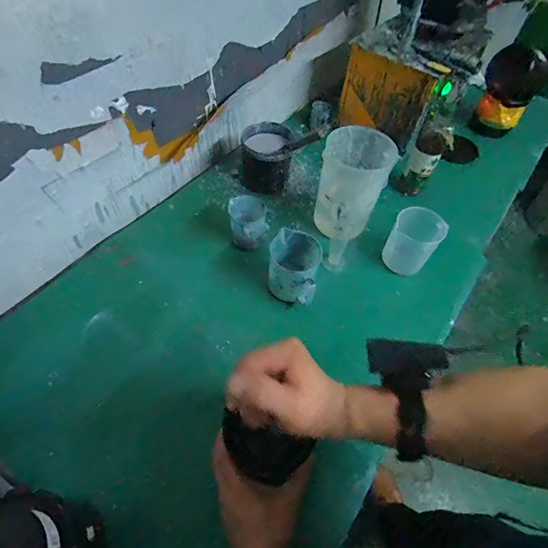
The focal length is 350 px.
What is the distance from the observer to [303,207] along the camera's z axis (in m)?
0.833

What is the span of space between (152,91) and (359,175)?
42.3 centimetres

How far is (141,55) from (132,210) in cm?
30.9

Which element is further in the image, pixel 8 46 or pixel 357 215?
pixel 357 215

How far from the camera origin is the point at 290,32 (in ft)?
2.883

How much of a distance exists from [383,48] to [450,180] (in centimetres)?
36.6

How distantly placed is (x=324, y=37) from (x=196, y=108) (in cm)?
50.4

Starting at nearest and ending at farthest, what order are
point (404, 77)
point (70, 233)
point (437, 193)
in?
1. point (70, 233)
2. point (404, 77)
3. point (437, 193)

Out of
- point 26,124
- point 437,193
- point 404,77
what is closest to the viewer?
point 26,124

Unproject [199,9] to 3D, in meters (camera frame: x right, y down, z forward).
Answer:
(-0.140, -0.497, 0.650)

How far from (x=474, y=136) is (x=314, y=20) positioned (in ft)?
1.901

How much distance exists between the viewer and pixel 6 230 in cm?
59.2

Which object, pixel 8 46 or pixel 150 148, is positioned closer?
pixel 8 46

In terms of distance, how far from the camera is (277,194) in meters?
0.839

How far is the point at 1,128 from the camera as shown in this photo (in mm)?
497

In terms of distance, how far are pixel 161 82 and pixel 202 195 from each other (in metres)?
0.242

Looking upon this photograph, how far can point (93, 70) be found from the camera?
0.554 meters

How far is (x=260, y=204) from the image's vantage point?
0.698 metres

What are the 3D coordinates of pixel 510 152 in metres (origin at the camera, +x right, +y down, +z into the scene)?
(0.716, -0.367, 1.048)

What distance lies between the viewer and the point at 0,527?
1.443ft

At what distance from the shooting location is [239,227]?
0.691 m

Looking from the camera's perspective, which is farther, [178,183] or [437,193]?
[437,193]

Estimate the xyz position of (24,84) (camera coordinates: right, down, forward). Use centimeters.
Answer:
(-35.5, -27.0, 49.2)
